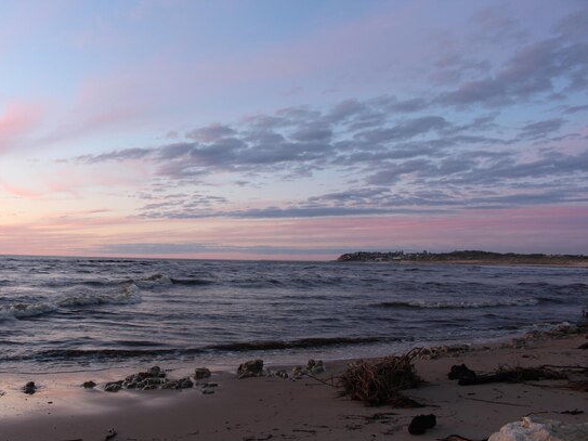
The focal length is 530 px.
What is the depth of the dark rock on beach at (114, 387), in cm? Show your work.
Endpoints: (103, 388), (123, 385)
Actual size ≈ 29.2 cm
Apparent size = √((123 − 103)² + (388 − 385)²) = 20 px
Distance = focal length × actual size / apparent size = 530 × 29.2 / 20 = 773.8 cm
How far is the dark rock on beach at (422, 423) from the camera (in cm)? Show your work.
Endpoints: (408, 424), (436, 424)
Actual size ≈ 27.5 cm
Apparent size = 436 − 408 = 28 px
Distance = focal length × actual size / apparent size = 530 × 27.5 / 28 = 520.5 cm
